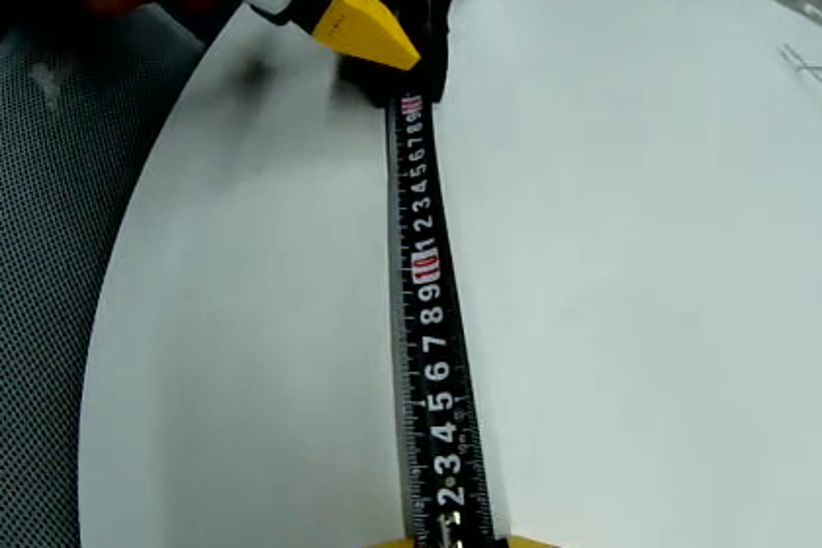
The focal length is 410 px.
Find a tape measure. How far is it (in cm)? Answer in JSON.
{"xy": [441, 443], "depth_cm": 11.7}
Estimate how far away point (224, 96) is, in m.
0.207
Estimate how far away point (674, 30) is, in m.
0.251
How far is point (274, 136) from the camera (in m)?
0.189
